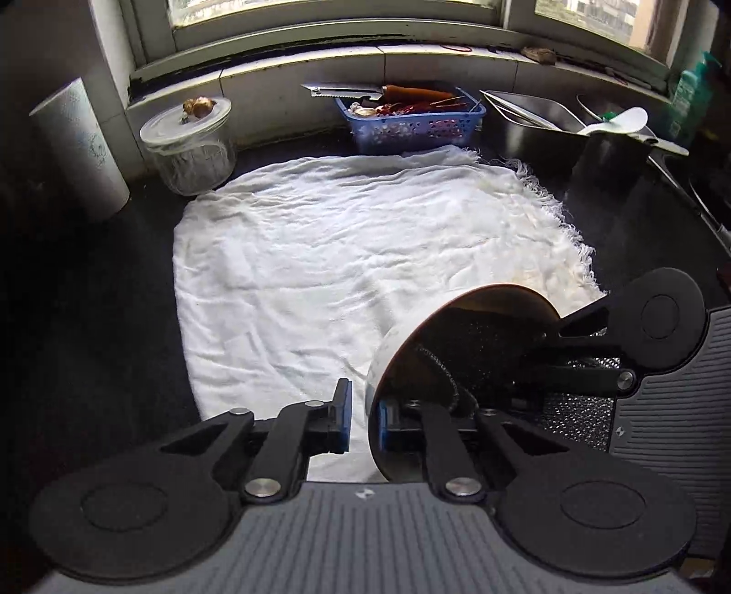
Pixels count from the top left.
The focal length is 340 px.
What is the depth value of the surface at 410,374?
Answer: around 14.5 cm
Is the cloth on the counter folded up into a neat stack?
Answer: No, the cloth is spread out over the dark counter.
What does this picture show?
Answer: A gripper holds a round, bowl-like object over a white cloth on a dark counter, with a jar, a blue basket and metal containers near a window.
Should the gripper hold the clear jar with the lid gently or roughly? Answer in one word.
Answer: Gently
